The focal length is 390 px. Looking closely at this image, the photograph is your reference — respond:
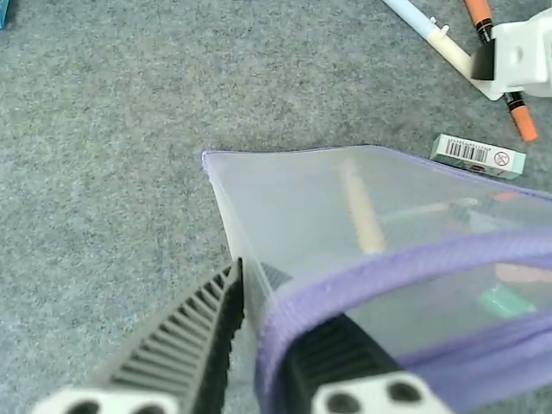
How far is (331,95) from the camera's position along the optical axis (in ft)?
0.998

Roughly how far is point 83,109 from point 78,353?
0.605 ft

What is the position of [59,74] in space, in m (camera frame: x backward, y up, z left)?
(-0.320, 0.109, 0.176)

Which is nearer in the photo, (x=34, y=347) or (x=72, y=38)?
(x=34, y=347)

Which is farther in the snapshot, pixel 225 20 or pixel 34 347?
pixel 225 20

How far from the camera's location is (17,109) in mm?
316

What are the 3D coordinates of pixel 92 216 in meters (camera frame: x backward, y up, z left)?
(-0.293, -0.006, 0.136)

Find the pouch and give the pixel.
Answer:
[345,216]

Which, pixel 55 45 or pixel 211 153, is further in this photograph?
pixel 55 45

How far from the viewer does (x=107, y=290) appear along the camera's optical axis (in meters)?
0.281

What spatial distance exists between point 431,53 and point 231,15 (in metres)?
0.164

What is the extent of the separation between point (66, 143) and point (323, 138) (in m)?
0.200

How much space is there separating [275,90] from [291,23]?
0.197 ft

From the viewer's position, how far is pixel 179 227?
287 mm

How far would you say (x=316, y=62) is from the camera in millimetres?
311

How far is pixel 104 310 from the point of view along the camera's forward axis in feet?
0.911

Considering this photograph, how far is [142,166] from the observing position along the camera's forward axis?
0.981 ft

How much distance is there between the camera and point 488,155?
0.271 m
